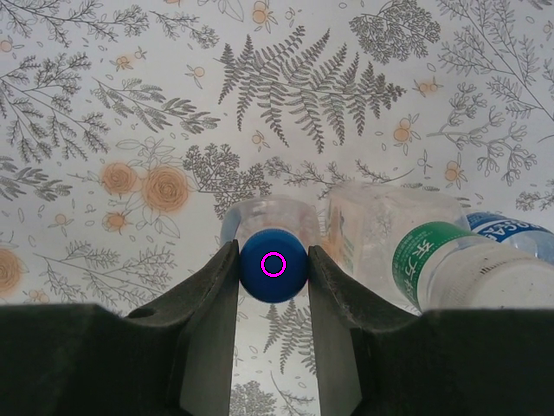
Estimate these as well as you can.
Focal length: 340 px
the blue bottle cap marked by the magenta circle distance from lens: 5.5 inches.
